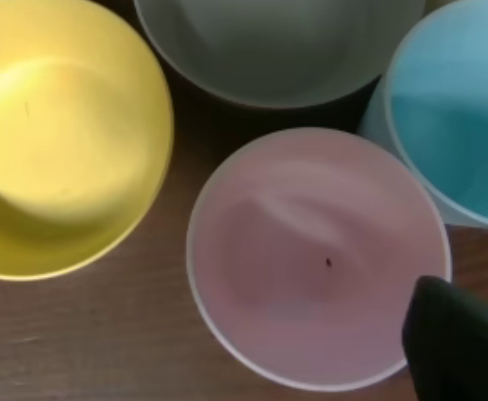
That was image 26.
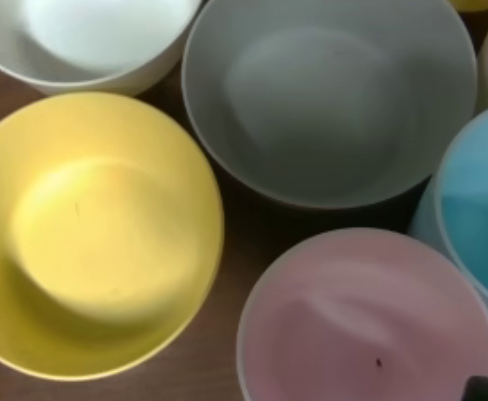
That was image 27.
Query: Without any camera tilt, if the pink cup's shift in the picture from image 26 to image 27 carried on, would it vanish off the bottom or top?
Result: bottom
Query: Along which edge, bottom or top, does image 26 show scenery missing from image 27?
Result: bottom
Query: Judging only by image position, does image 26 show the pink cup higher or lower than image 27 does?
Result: higher
